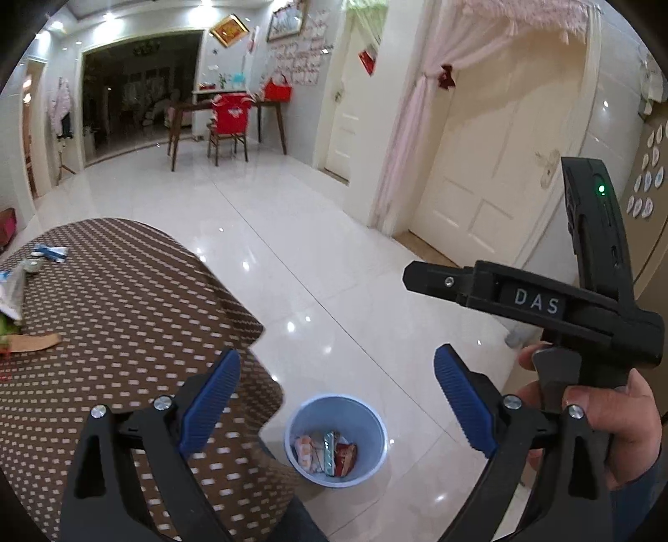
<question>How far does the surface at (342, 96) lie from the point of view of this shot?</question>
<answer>It's 2.191 metres away.</answer>
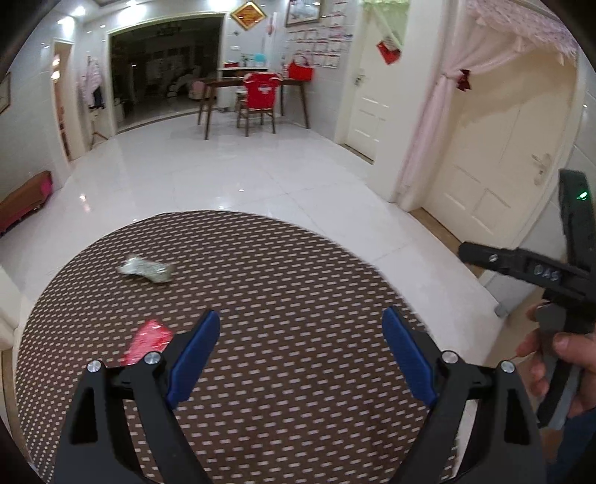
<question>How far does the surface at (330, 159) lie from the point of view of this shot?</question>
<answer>It's 2.300 metres away.</answer>
